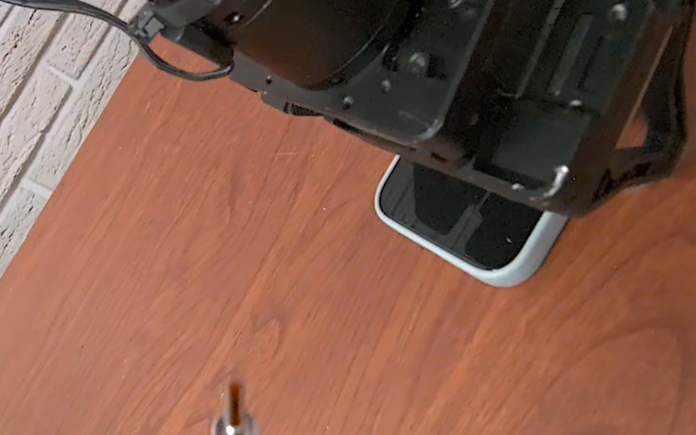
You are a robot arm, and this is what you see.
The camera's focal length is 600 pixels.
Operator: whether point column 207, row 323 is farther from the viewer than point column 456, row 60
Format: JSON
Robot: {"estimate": true}
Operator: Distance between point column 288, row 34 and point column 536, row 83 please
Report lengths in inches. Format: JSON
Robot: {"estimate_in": 2.4}
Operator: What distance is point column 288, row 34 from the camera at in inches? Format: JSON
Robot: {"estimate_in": 5.5}
